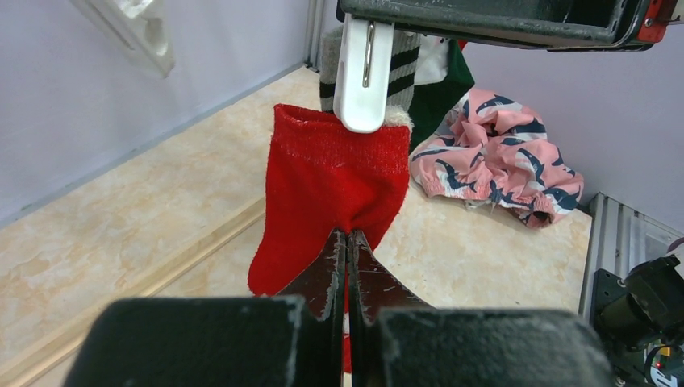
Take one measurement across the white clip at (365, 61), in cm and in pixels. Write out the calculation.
Actual size ≈ 3.4 cm
Edges: (355, 131), (371, 21)
Apparent size = √((371 − 355)² + (131 − 21)²) = 111 px
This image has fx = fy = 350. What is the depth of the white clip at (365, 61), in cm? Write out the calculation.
Depth = focal length × actual size / apparent size = 350 × 3.4 / 111 = 10.7 cm
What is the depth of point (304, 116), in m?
0.141
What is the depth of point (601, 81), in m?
0.605
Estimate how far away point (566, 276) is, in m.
0.560
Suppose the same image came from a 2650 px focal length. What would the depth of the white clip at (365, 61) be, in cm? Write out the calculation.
Depth = focal length × actual size / apparent size = 2650 × 3.4 / 111 = 81.2 cm
